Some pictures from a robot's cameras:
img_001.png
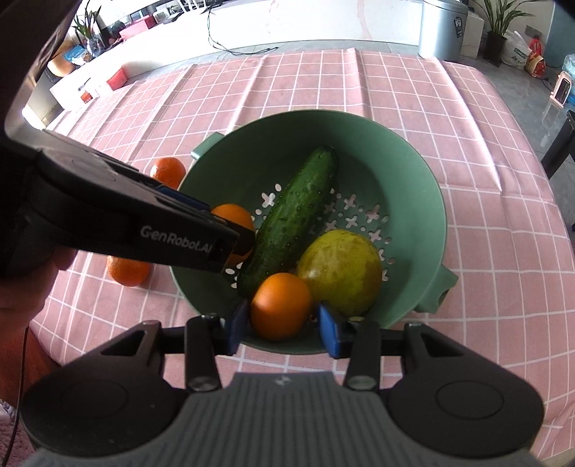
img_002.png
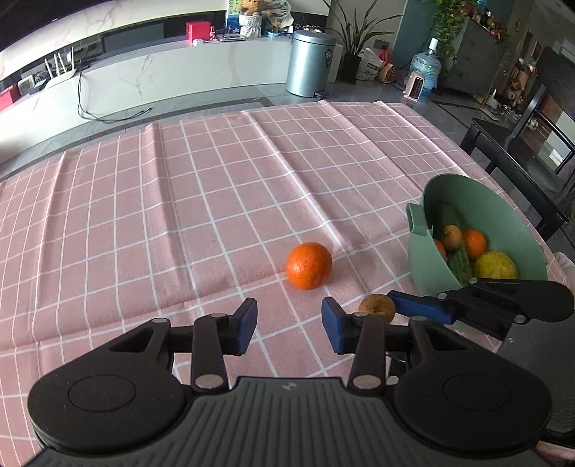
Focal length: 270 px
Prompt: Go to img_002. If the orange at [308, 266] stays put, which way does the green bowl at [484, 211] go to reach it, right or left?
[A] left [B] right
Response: [A]

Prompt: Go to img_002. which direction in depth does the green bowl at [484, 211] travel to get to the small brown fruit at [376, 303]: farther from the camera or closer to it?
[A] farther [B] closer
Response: [B]

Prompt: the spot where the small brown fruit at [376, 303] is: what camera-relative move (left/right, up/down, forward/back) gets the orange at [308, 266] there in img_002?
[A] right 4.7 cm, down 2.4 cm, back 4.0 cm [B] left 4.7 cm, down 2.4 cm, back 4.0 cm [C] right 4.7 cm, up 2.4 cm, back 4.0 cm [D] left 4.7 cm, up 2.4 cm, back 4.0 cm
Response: [A]

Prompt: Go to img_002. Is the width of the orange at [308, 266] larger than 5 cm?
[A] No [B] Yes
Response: [A]

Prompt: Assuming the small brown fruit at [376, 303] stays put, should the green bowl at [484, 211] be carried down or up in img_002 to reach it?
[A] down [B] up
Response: [A]

